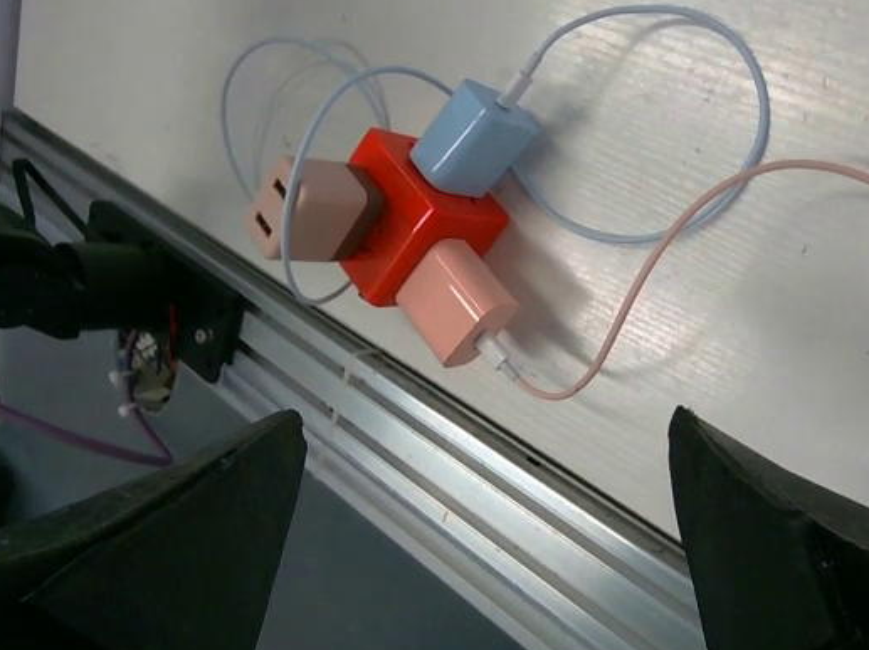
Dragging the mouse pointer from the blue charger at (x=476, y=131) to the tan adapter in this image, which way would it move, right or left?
Left
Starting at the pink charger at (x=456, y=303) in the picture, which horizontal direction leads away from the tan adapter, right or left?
Right
